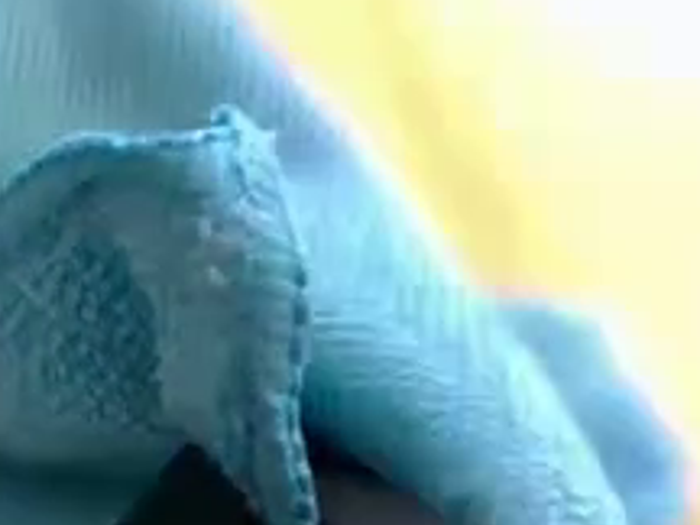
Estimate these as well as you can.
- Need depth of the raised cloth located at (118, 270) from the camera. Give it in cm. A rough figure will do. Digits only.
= 10
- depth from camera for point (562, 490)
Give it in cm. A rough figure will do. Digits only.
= 10
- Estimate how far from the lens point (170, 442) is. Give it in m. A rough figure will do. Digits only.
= 0.11
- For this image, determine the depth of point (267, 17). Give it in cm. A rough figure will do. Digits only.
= 19
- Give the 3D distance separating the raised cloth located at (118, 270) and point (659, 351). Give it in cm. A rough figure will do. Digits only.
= 10
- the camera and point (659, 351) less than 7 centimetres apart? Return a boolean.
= False
